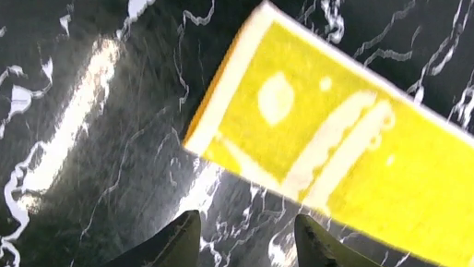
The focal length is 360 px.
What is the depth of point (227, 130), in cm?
27.5
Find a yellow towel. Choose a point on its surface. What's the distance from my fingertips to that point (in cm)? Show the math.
Where the fingertips would meet: pixel (247, 220), depth: about 14.9 cm
Yellow towel: pixel (292, 116), depth: about 29.0 cm
Forward = object depth - fingertip depth = 29.0 - 14.9 = 14.1 cm
Right of the fingertips: about 3.4 cm
Down from the fingertips: about -6.5 cm
Distance = sqrt(forward^2 + right^2 + down^2) = sqrt(14.1^2 + 3.4^2 + (-6.5)^2) = 15.9 cm
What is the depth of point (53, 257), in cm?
29.6
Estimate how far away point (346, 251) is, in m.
0.102
